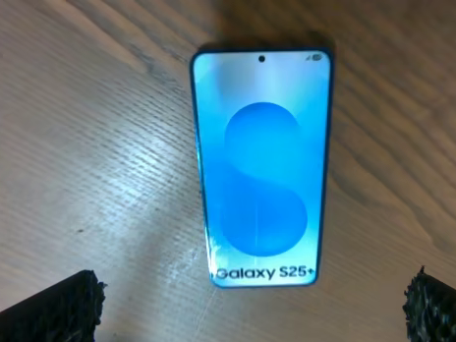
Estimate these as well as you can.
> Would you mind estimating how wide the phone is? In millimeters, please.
75
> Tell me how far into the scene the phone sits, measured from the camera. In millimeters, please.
169
